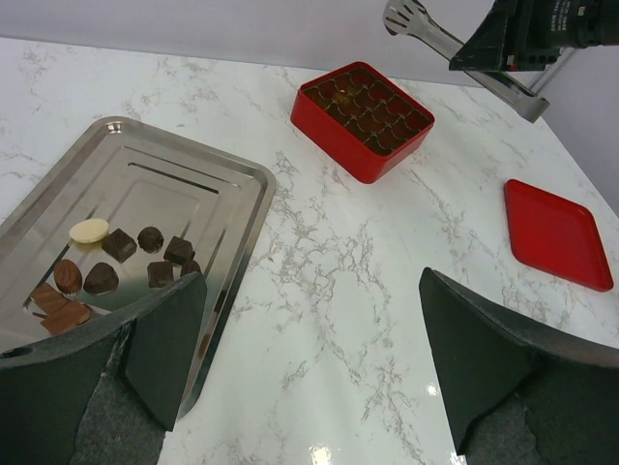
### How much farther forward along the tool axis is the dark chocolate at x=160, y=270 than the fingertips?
Around 15.3 cm.

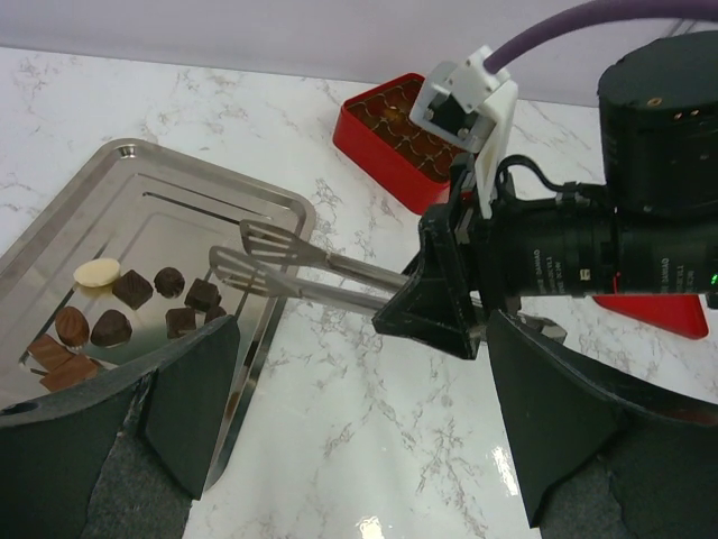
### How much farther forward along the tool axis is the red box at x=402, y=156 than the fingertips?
Around 38.7 cm.

